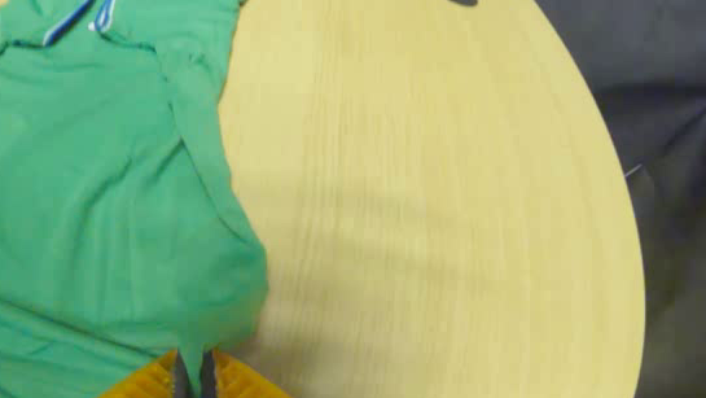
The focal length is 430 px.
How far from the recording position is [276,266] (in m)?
0.231

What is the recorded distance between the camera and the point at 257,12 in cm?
35.2

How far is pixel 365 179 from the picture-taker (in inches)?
10.88

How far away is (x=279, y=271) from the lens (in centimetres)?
22.9

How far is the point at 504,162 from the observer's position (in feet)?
1.039

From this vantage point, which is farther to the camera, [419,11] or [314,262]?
[419,11]

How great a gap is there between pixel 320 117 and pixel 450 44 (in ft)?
0.618

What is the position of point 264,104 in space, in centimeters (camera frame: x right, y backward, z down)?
(-6.2, -29.1, -7.8)

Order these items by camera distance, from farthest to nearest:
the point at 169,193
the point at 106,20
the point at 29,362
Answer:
the point at 106,20 > the point at 169,193 > the point at 29,362

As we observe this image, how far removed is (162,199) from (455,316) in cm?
19.9

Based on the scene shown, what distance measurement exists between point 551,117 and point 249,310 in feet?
1.094

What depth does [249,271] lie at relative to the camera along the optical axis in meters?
0.220

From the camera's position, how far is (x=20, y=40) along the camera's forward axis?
10.20 inches

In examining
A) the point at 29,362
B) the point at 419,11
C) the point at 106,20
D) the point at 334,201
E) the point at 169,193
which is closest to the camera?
the point at 29,362

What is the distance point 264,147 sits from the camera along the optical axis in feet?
0.889

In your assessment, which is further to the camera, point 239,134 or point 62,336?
point 239,134

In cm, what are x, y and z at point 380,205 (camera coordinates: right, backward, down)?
(1.8, -26.9, 0.5)

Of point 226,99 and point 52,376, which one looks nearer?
point 52,376

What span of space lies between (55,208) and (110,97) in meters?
0.109

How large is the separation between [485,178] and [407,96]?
0.096m

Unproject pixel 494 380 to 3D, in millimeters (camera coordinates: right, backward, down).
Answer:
(100, -228, 124)

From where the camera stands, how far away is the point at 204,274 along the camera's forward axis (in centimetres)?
21.4

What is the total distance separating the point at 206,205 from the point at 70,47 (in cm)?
22.1
